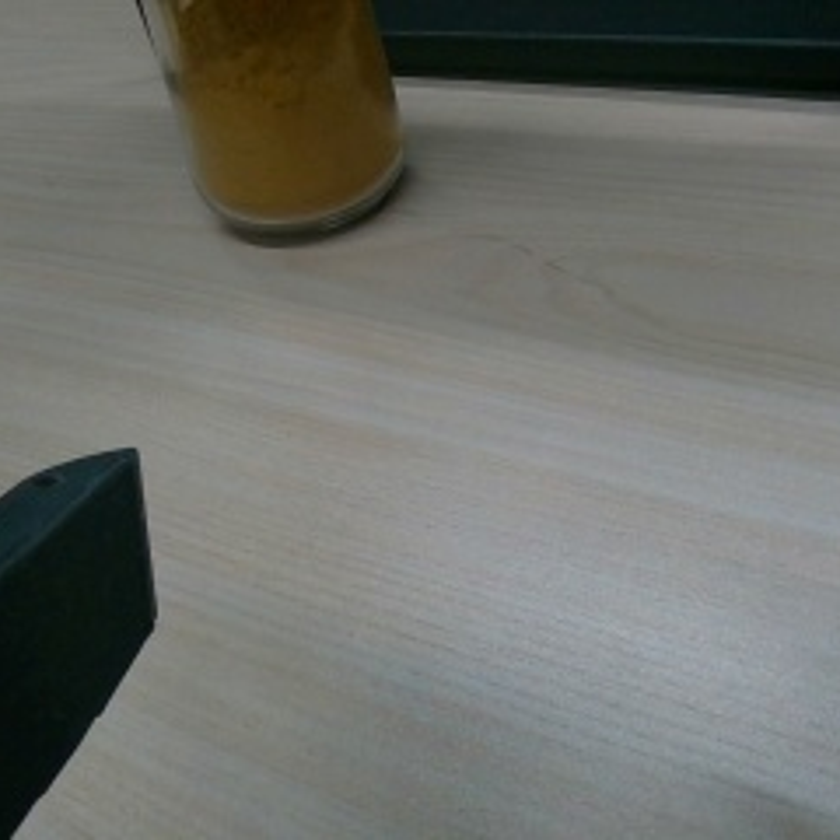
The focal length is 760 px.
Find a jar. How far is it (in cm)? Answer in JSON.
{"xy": [271, 61], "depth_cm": 25.5}
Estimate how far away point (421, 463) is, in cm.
22.1
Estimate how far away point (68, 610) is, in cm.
7.6
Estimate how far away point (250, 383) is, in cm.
25.3
